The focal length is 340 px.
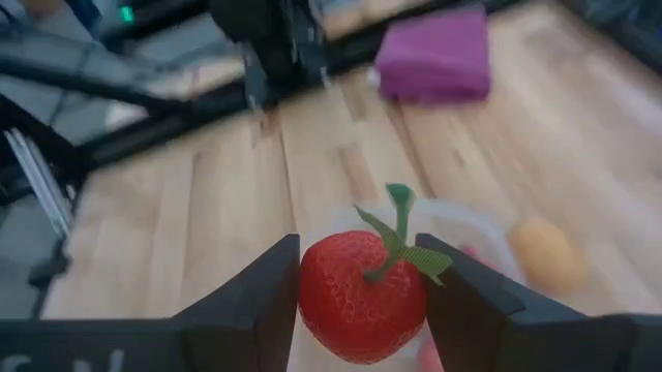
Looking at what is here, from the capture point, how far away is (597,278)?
252 millimetres

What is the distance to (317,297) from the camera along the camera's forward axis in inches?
3.71

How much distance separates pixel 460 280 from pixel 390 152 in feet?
1.025

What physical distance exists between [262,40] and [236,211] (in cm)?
22.2

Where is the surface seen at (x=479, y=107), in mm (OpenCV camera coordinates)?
(170, -90, 375)

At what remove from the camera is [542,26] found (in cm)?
41.6

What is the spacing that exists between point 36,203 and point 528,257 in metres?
0.699

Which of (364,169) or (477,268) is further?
(364,169)

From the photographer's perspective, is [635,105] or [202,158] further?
[202,158]

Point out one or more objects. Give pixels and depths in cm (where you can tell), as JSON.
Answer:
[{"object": "red toy strawberry", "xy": [362, 295], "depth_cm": 9.0}, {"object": "green stem", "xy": [398, 222]}]

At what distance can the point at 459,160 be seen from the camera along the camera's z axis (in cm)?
34.4

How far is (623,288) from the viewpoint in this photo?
0.243 meters

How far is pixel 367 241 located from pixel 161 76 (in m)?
0.687

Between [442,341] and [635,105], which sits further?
[635,105]

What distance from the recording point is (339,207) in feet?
1.173

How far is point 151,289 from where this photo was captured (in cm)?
37.3

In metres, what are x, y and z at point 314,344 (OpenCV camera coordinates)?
(-0.011, 0.135, 0.287)

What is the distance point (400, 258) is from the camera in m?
0.095
